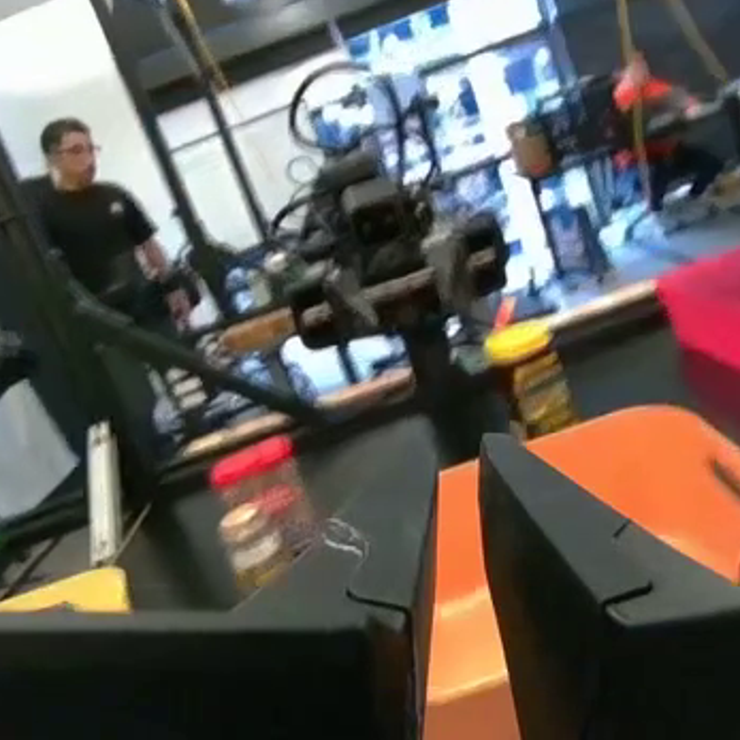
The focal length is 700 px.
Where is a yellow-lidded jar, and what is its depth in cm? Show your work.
Position in the image: (519, 346)
Endpoints: (501, 389), (562, 368)
Apparent size = √((562 − 501)² + (389 − 368)²) = 65 px
Real size ≈ 4.8 cm
Distance = focal length × real size / apparent size = 700 × 4.8 / 65 = 51.7 cm
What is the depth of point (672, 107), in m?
3.755
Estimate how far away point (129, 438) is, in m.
0.785
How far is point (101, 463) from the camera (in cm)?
75.6
